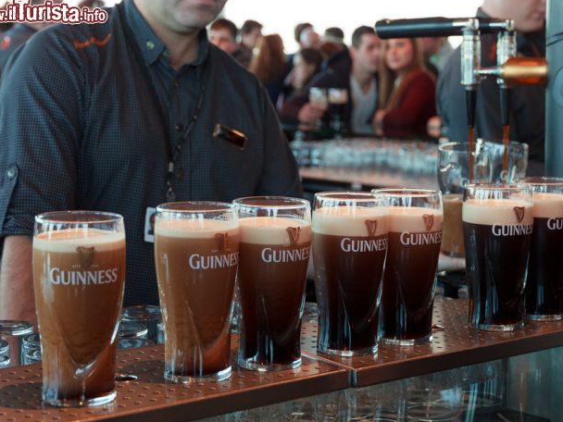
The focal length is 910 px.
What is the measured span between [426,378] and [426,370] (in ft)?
0.27

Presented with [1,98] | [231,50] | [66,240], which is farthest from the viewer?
[231,50]

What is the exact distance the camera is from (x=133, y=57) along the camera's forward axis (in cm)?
240

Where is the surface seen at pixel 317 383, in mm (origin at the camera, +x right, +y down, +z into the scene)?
(42, 203, 1067)

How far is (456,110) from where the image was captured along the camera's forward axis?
3.65 meters

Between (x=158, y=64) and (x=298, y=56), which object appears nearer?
(x=158, y=64)

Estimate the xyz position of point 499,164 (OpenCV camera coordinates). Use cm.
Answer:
(51, -11, 210)

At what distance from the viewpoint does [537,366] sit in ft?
4.33

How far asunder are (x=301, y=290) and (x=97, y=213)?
0.85 ft

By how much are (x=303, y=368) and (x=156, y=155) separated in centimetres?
137

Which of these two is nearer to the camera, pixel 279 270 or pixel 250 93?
pixel 279 270

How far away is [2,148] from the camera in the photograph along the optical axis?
2.19m

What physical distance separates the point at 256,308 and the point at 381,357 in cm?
19

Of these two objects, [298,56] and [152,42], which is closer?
[152,42]

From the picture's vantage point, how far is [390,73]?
25.8ft

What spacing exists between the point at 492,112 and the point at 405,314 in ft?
7.80

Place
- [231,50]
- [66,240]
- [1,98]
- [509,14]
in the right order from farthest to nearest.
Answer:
[231,50]
[509,14]
[1,98]
[66,240]

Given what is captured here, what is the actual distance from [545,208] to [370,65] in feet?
22.6

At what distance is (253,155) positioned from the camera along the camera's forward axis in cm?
259

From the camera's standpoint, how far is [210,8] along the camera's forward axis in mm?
2324

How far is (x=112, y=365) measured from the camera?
99cm

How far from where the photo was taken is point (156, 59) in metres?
2.42

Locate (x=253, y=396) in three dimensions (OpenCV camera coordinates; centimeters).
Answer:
(-3, 21, 102)
